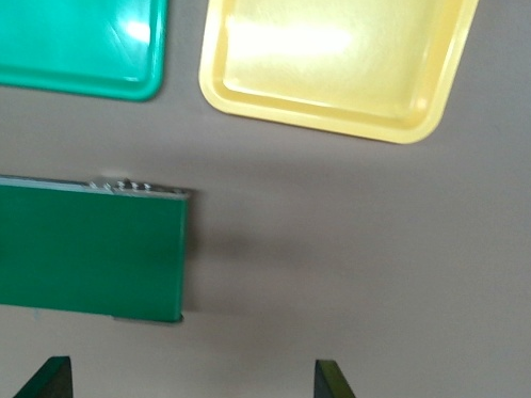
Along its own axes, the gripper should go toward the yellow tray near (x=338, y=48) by 14.0 centimetres right and 21.3 centimetres up.
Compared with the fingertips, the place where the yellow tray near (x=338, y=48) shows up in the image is higher.
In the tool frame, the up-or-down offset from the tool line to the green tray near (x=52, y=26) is 24.2 centimetres up.
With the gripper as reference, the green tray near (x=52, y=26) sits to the left.
